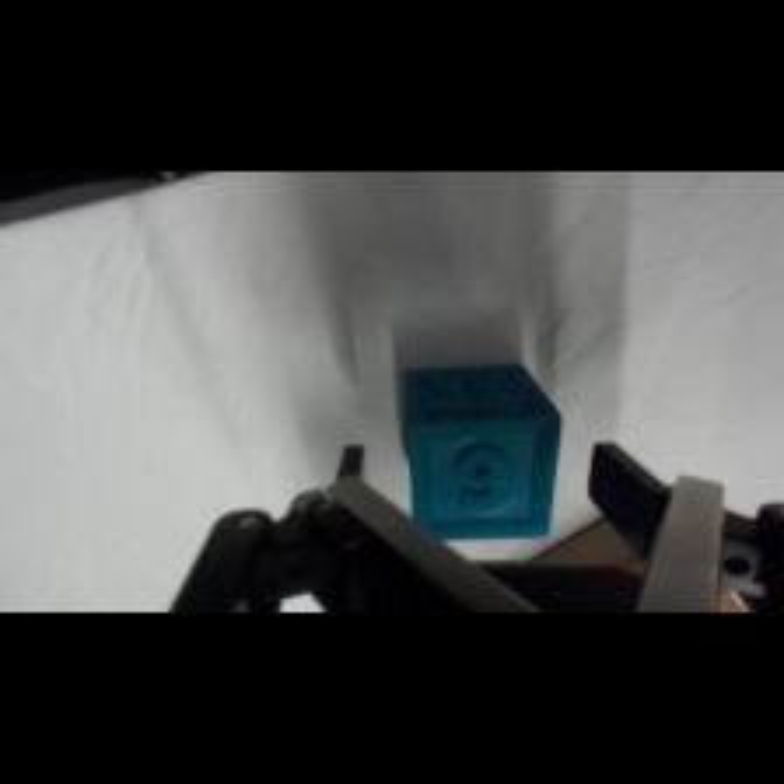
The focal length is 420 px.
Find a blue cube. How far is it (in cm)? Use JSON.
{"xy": [484, 446], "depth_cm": 15.9}
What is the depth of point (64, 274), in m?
0.185
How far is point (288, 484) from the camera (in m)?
0.225
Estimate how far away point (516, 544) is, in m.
0.237
